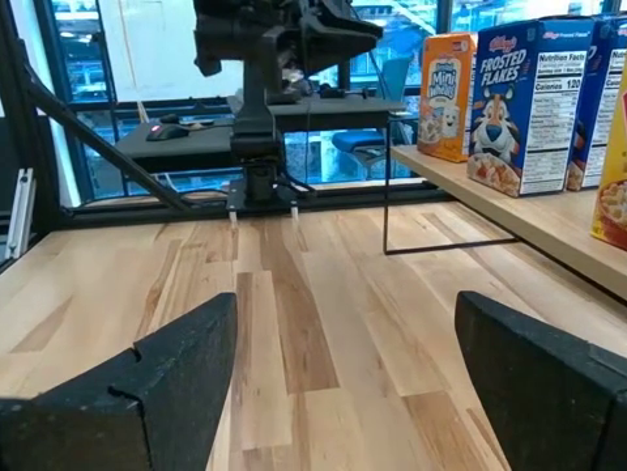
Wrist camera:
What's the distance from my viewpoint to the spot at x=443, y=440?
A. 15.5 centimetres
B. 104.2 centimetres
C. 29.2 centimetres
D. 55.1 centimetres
C.
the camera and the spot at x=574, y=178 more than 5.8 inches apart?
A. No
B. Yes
B.
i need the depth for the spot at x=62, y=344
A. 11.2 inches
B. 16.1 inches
B.
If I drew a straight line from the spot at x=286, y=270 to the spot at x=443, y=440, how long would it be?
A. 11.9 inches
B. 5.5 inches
A.
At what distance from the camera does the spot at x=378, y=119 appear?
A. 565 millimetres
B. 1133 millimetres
B.
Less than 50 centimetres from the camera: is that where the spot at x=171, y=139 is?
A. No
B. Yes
A.
